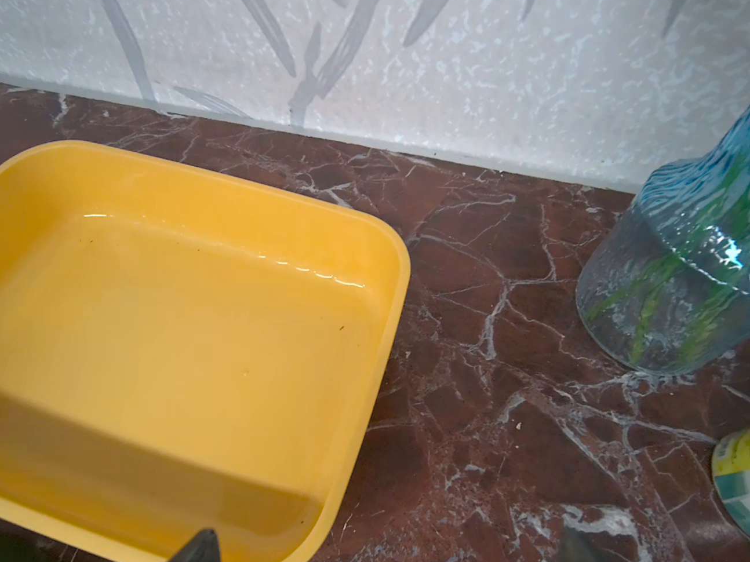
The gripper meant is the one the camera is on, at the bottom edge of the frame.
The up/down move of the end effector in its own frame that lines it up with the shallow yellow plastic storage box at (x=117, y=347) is 74 millimeters down.
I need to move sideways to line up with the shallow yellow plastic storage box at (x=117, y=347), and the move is 224 millimeters to the left.
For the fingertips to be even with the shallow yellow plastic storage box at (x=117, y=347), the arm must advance 217 millimeters.
